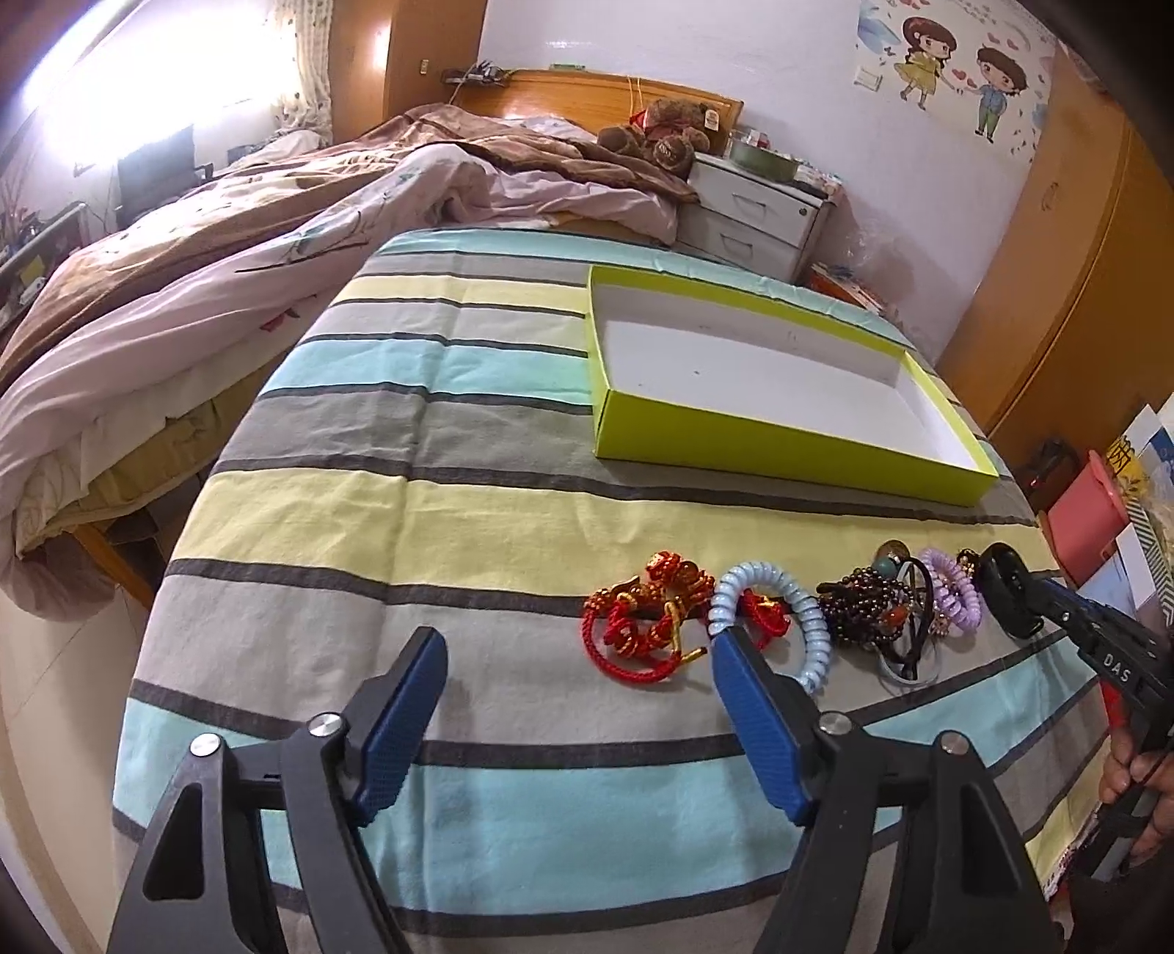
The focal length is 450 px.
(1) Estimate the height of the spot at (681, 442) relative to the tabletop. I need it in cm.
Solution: It's 1.5 centimeters up.
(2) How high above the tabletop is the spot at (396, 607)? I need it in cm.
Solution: Its height is 0.0 centimeters.
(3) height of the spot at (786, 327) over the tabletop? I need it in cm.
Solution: It's 2.1 centimeters up.
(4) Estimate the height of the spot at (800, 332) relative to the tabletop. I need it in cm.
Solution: It's 2.1 centimeters up.
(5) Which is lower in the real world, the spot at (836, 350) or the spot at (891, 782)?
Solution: It's the spot at (836, 350).
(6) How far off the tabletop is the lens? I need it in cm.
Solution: It's 13.1 centimeters up.
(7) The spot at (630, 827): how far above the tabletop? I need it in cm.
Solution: It's 0.0 centimeters up.
